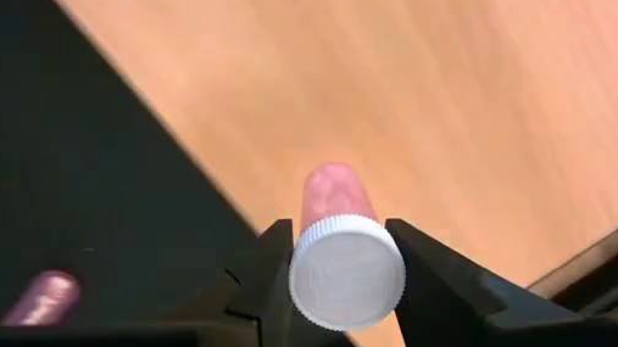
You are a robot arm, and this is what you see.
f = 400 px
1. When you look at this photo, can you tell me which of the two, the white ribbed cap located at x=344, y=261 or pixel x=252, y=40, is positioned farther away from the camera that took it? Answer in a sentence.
Of the white ribbed cap located at x=344, y=261 and pixel x=252, y=40, the more remote from the camera is pixel x=252, y=40.
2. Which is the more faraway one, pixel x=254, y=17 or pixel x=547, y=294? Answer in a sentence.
As for pixel x=254, y=17 and pixel x=547, y=294, the farther away is pixel x=547, y=294.
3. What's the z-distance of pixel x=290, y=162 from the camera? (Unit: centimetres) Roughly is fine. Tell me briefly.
The depth of pixel x=290, y=162 is 18 cm.
